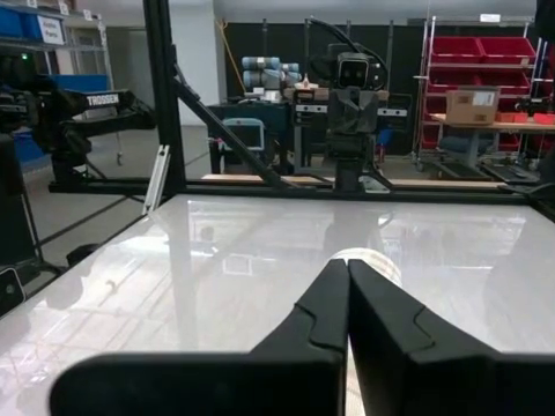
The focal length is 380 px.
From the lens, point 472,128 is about 252.1 cm away.
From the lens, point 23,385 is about 31.9 cm away.
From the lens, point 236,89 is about 422.6 cm away.
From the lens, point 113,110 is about 79.2 cm away.
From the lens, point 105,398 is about 3.7 cm away.
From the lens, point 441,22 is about 358.3 cm away.
